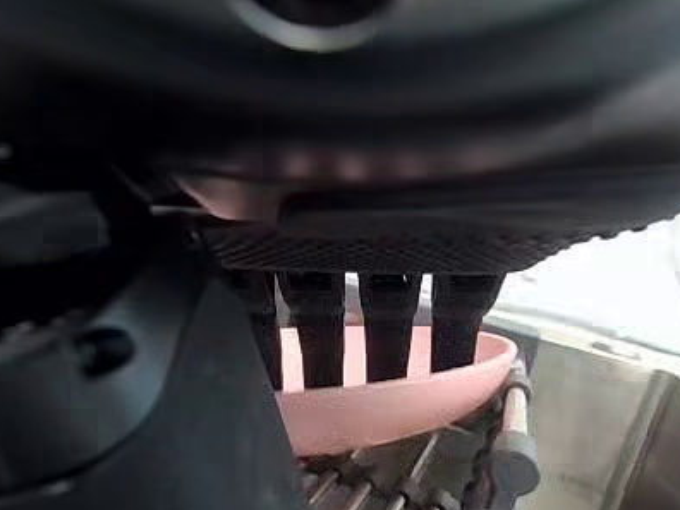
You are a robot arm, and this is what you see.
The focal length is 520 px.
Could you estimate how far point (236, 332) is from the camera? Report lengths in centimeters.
6.3 centimeters
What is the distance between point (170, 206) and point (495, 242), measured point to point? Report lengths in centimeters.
4.7 centimeters
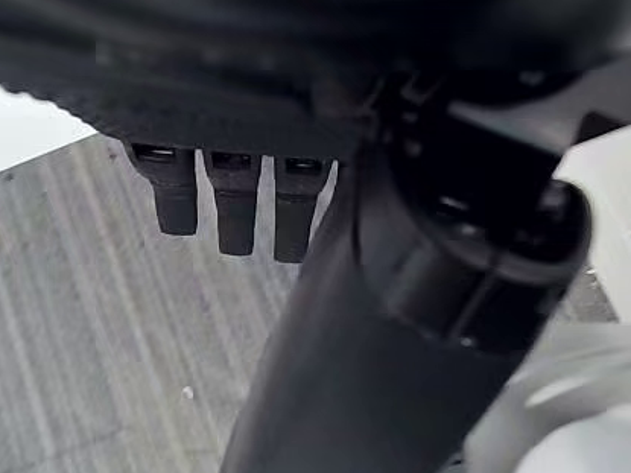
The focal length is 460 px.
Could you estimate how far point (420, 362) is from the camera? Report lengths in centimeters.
5.6 centimeters
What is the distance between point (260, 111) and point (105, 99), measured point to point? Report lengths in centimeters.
2.2 centimeters
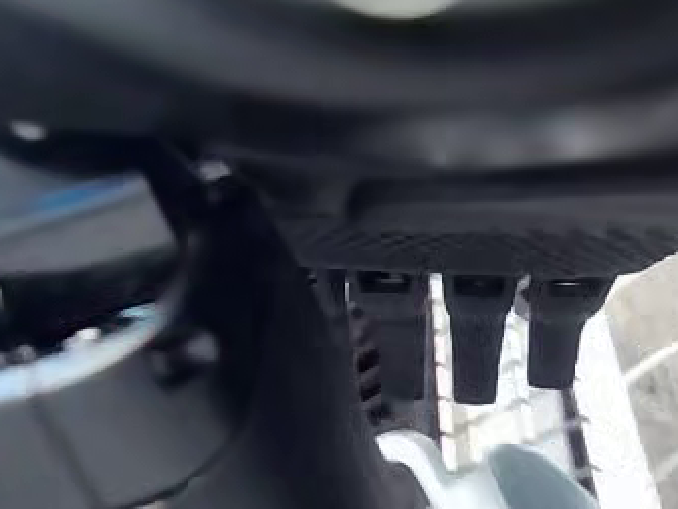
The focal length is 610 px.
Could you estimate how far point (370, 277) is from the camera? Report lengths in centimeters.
13.2 centimeters
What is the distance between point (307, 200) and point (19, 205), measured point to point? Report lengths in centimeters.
2.5 centimeters
